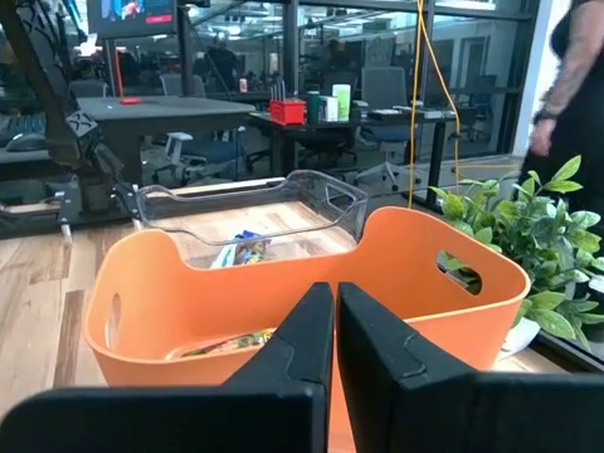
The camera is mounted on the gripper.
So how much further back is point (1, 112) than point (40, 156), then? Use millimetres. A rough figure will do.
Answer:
I'd say 2379 millimetres.
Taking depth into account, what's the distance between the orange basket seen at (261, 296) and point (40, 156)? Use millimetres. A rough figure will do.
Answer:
That's roughly 878 millimetres.
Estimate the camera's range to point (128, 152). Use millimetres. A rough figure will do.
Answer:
It's about 1103 millimetres away.
